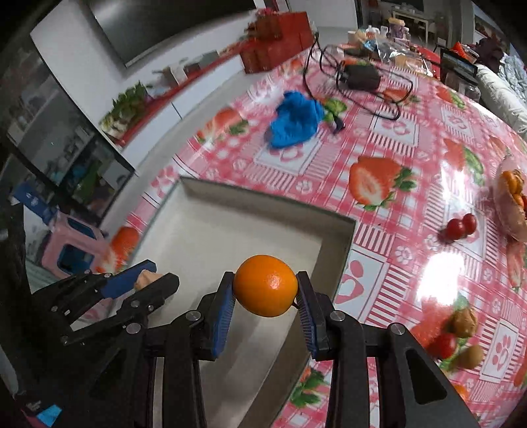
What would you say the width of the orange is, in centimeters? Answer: 3.5 centimeters
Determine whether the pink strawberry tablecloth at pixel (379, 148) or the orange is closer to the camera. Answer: the orange
